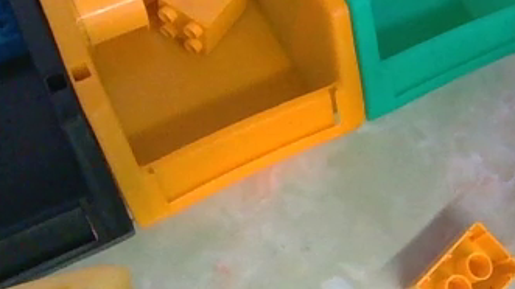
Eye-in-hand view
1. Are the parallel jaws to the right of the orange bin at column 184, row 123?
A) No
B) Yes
B
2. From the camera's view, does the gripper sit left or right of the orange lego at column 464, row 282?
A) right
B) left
B
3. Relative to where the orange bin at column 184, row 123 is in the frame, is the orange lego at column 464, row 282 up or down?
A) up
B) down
B
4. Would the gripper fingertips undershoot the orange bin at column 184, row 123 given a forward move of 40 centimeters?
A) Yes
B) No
B
